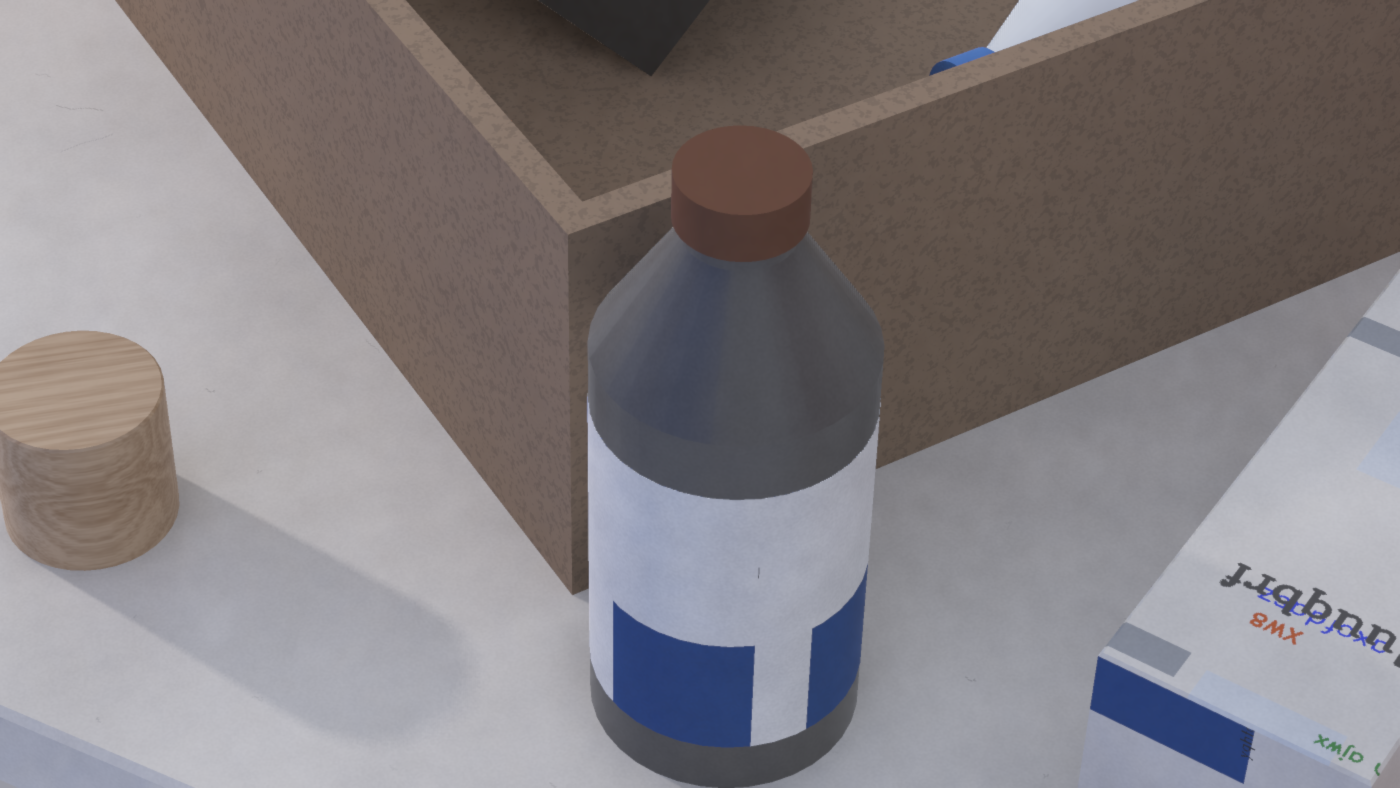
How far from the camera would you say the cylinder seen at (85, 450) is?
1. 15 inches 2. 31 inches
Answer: 2.
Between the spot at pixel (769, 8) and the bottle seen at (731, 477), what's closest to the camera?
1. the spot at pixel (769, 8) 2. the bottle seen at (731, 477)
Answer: 2.
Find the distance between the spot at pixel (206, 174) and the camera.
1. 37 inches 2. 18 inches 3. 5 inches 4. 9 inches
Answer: 1.
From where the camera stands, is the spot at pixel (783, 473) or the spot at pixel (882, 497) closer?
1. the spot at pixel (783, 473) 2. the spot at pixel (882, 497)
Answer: 1.
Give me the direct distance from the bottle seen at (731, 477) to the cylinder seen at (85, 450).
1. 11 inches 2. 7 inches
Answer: 2.
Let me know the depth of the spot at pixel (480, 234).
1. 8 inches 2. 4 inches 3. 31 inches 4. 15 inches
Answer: 3.
